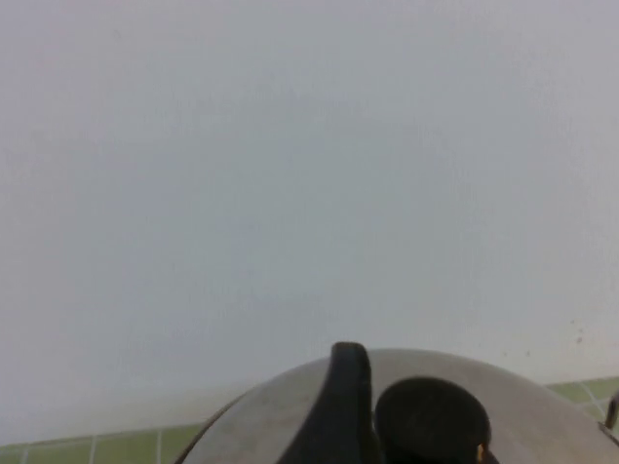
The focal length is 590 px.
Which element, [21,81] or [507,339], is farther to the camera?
[507,339]

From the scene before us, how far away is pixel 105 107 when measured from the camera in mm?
357

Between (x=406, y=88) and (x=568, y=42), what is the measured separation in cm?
10.6

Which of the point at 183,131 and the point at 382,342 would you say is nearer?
the point at 183,131

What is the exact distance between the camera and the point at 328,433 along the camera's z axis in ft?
0.258

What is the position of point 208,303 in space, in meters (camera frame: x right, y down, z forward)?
(-0.074, 0.053, 0.430)

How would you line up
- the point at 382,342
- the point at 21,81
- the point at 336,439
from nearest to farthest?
1. the point at 336,439
2. the point at 21,81
3. the point at 382,342

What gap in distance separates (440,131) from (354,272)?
119mm

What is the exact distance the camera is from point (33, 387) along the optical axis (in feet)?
1.434

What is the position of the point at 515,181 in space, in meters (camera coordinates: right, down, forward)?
(0.146, -0.036, 0.422)

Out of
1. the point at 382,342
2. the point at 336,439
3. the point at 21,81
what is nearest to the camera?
the point at 336,439

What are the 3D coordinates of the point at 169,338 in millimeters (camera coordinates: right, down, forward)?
(-104, 80, 438)

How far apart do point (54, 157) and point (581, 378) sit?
1.502 ft

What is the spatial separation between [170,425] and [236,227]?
18.2 cm

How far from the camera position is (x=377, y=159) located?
0.399 m

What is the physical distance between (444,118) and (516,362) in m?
0.229

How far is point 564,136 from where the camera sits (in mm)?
412

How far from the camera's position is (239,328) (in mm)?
443

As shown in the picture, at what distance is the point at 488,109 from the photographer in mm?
394

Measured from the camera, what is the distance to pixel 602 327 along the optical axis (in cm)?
49.3

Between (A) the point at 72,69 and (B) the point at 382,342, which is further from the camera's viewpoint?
(B) the point at 382,342

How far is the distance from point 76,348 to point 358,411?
0.391 meters

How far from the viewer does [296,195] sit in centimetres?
40.2
